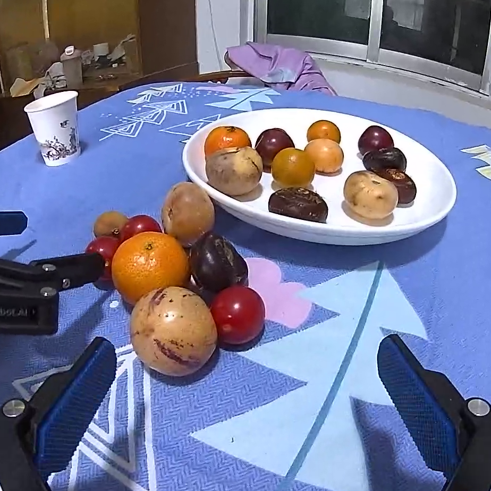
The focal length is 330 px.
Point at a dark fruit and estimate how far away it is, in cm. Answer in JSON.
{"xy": [218, 261], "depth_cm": 18.1}
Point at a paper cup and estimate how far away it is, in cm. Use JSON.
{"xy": [54, 127], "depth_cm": 32.8}
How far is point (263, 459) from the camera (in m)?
0.13
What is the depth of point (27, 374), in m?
0.15
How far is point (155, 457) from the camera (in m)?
0.12
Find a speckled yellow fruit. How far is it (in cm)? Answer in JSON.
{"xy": [174, 330], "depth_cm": 14.1}
